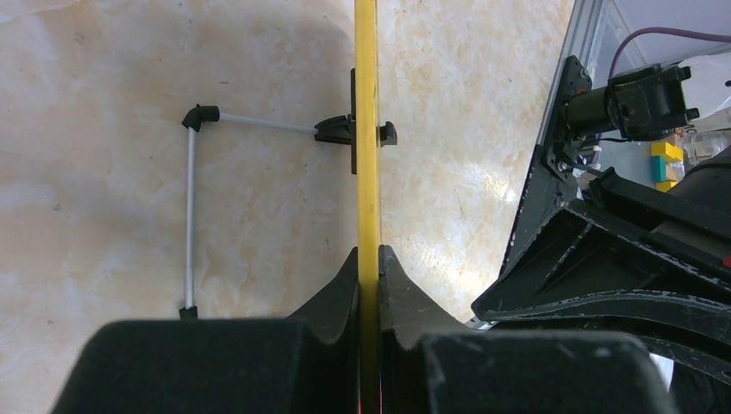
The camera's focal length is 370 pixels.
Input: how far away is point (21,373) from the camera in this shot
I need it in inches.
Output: Around 7.8 inches.
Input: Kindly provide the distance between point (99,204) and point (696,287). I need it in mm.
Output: Around 306 millimeters.
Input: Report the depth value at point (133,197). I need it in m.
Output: Around 0.232 meters.
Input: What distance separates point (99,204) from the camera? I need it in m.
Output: Around 0.222 meters.
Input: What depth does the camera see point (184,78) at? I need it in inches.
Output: Around 9.9 inches.
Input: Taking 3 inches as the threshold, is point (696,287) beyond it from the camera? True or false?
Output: True.
